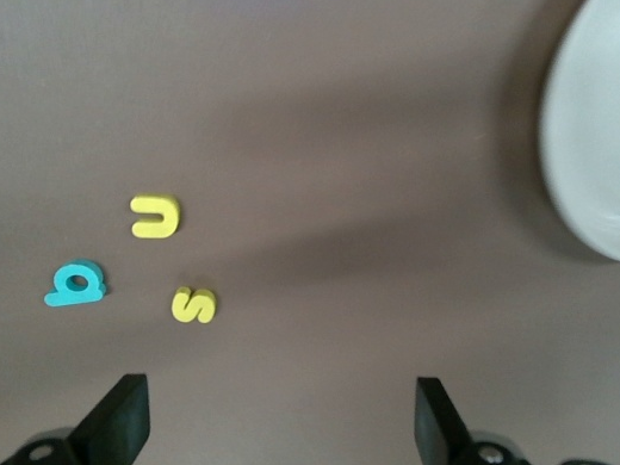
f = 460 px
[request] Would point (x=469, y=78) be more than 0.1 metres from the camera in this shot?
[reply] yes
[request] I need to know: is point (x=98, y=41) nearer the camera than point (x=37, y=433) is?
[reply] yes
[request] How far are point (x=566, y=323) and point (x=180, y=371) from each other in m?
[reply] approx 0.263 metres
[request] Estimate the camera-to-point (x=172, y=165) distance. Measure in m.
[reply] About 0.249 metres from the camera.
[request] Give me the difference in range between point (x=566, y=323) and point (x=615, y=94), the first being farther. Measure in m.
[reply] 0.064 metres farther.
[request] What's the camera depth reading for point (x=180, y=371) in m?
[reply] 0.299 metres.
